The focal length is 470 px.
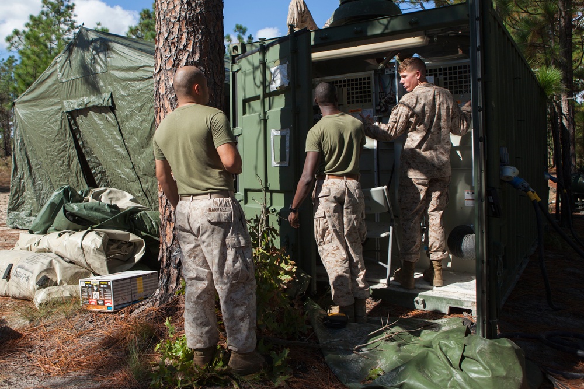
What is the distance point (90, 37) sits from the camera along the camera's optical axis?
267 inches

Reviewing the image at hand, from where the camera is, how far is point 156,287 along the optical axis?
3.98m

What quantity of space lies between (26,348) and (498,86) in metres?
3.88

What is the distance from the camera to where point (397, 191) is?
4301 mm

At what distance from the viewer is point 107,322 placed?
141 inches

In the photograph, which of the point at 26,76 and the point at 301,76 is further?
the point at 26,76

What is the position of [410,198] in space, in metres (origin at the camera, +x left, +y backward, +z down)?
(-1.04, -4.11, 0.04)

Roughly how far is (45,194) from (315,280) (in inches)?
235

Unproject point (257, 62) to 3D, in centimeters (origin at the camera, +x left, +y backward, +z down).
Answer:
(32, -436, -124)

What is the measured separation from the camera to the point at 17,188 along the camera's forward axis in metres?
8.27

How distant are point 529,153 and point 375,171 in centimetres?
199

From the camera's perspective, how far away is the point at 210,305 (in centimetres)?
274

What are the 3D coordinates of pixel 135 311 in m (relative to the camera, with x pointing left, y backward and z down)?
(1.21, -3.62, 0.91)

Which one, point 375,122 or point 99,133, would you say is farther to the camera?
point 99,133

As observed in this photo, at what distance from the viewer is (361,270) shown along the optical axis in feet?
11.6

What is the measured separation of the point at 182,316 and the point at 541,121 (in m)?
5.90

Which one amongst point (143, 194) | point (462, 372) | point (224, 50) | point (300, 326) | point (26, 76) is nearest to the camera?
point (462, 372)

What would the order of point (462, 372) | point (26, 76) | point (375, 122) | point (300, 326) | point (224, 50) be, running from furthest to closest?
point (26, 76)
point (375, 122)
point (224, 50)
point (300, 326)
point (462, 372)

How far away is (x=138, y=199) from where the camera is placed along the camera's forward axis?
6535 mm

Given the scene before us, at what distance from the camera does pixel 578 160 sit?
1656 centimetres

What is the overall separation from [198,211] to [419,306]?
7.45ft

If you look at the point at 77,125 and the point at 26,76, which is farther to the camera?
the point at 26,76

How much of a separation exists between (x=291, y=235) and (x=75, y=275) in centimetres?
212
